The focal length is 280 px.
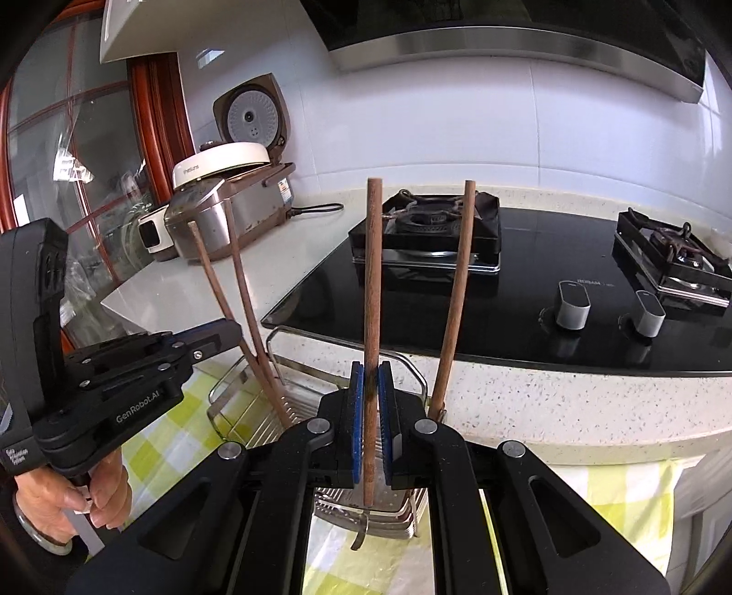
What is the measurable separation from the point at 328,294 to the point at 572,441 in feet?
1.023

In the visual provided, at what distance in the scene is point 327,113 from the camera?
0.634m

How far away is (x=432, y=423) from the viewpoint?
0.260ft

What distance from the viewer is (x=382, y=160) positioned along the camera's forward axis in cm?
66.9

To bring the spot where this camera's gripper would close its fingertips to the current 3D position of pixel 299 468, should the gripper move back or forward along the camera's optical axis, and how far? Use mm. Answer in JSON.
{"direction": "back", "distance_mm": 69}

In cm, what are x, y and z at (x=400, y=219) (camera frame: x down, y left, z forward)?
(-11.9, -4.7, 39.0)

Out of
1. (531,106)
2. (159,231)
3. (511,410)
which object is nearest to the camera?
(511,410)

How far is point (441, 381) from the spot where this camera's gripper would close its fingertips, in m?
0.040

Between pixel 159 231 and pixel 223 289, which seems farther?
pixel 159 231

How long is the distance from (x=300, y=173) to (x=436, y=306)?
675 millimetres

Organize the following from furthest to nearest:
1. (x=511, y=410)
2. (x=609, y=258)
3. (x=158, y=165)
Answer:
(x=158, y=165), (x=609, y=258), (x=511, y=410)

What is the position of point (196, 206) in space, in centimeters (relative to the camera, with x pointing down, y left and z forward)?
(-19.9, 35.3, 48.2)

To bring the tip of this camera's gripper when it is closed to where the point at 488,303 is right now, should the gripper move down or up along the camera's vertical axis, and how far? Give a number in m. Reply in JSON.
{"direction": "up", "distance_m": 0.035}

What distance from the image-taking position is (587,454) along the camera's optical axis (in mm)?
145

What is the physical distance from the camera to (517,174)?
1.818ft

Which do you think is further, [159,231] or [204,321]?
[159,231]

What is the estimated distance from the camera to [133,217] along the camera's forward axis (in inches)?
36.83

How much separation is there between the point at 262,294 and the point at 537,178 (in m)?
0.643

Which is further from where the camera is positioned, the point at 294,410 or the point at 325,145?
the point at 325,145

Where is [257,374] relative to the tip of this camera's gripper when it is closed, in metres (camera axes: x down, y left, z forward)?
(0.020, 0.087, 0.074)

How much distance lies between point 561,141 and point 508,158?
0.146m

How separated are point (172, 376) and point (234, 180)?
54.8 cm

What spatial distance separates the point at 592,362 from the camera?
19.2 centimetres

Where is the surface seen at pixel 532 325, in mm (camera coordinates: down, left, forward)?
(23, -166, 249)

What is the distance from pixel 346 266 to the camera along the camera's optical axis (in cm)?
41.7

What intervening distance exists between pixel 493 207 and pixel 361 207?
15.33 inches

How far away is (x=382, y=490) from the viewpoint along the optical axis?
0.171 m
